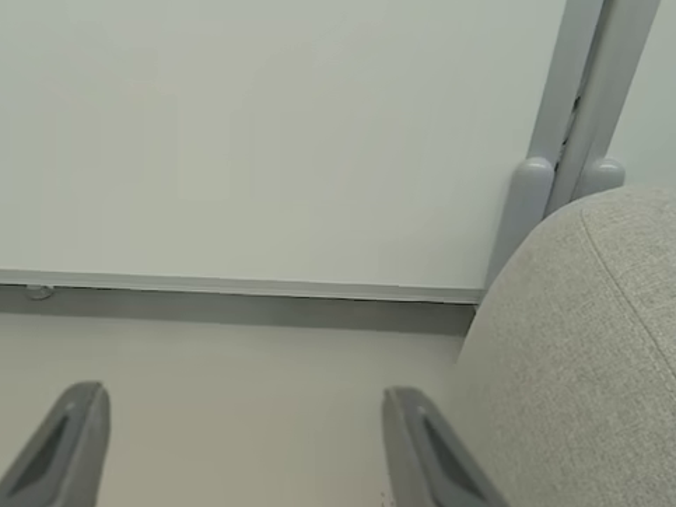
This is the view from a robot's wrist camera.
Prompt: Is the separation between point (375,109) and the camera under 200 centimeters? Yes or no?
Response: Yes.

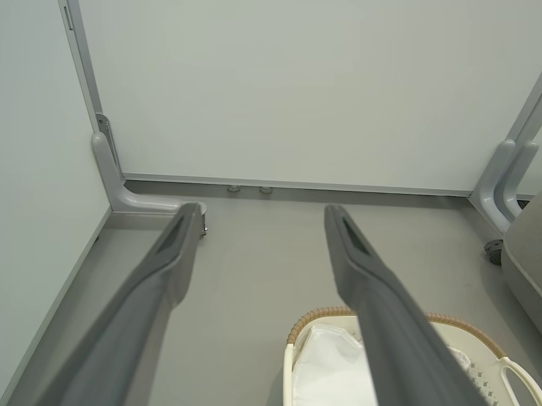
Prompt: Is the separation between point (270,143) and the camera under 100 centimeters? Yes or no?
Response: Yes.

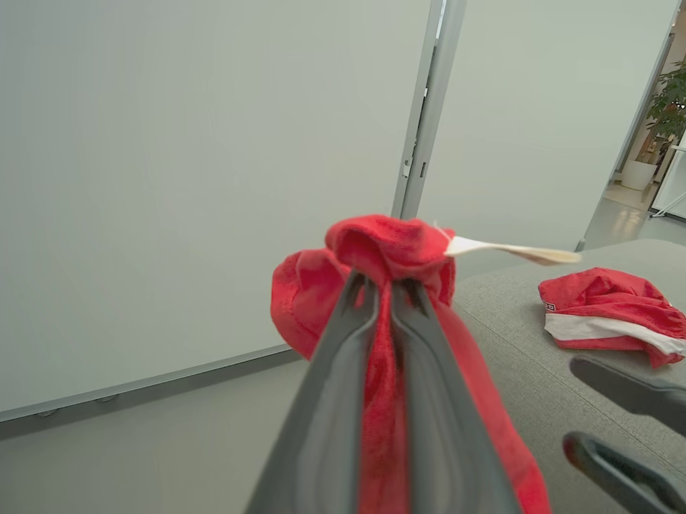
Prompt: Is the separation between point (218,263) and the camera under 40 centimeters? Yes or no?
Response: No.

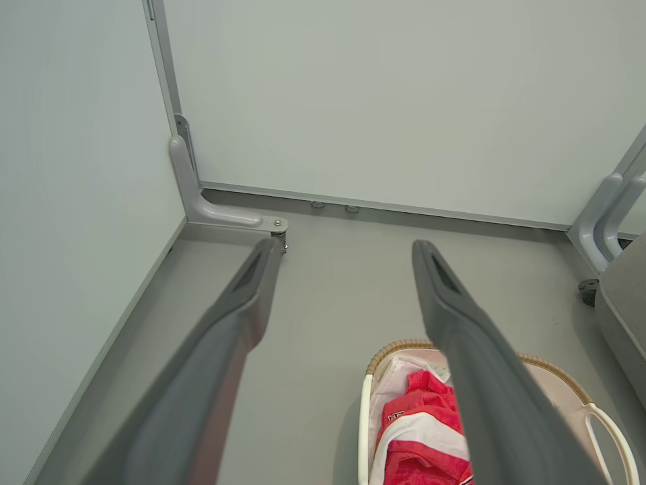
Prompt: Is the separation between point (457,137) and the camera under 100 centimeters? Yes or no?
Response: Yes.

